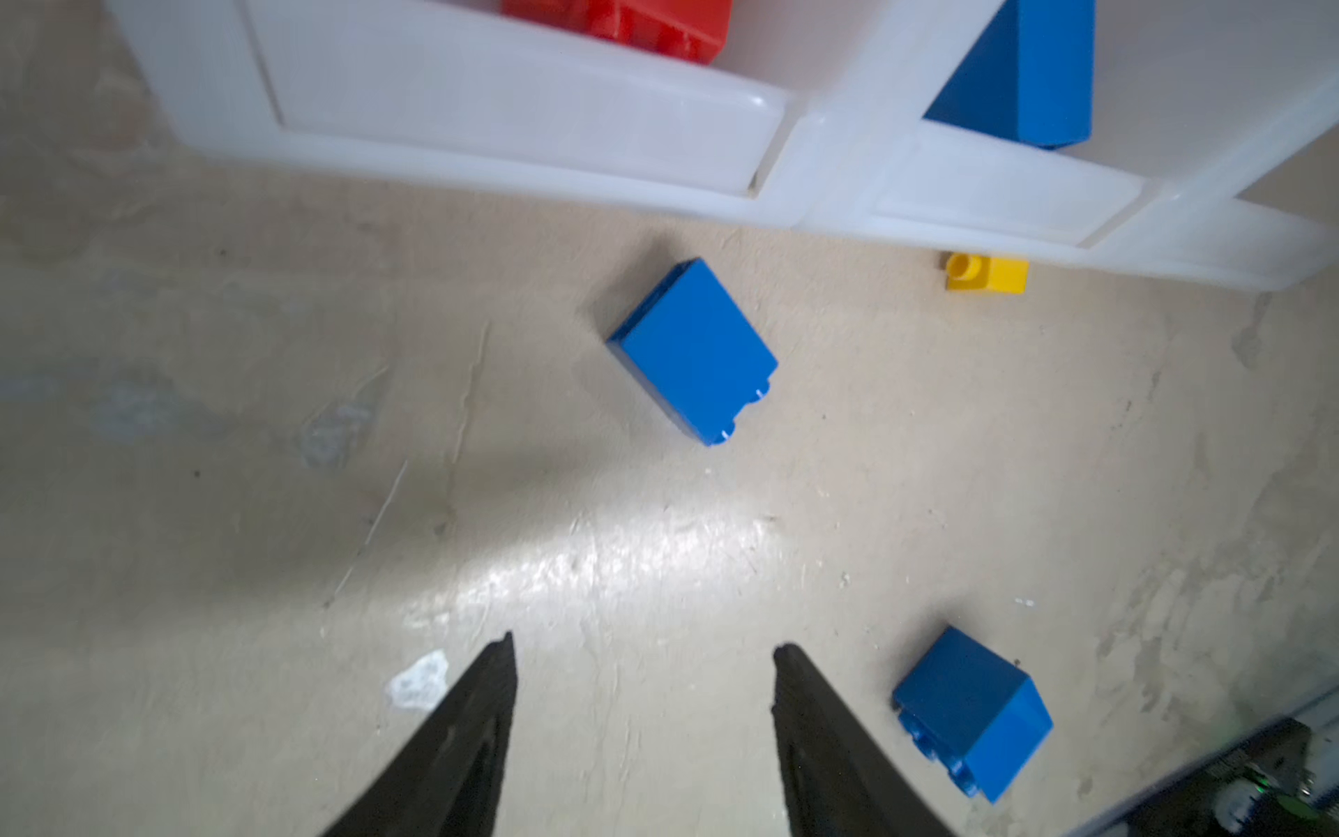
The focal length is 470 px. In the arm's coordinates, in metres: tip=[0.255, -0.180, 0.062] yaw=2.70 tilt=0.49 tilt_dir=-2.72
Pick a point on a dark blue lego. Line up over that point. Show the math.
Dark blue lego: at (699, 358)
Spot straight below the gripper: (586, 567)
Gap right in the picture ≈ 0.028 m
Gap up in the picture ≈ 0.060 m
Picture right, in the arm's axes = (cos(yaw), sin(yaw)) = (cos(2.70), sin(2.70)) = (-0.904, 0.427)
Picture up, in the arm's axes = (-sin(yaw), cos(yaw)) = (-0.427, -0.904)
Move = gap right × picture right + gap up × picture up = 0.028 × (-0.904, 0.427) + 0.060 × (-0.427, -0.904) = (-0.051, -0.042) m
Goal = tip + move = (0.255, -0.180) + (-0.051, -0.042) = (0.204, -0.222) m
Distance to move = √((-0.051)² + (-0.042)²) = 0.066 m
Already lined up (within 0.02 m)? 0.066 ≥ 0.02, so no
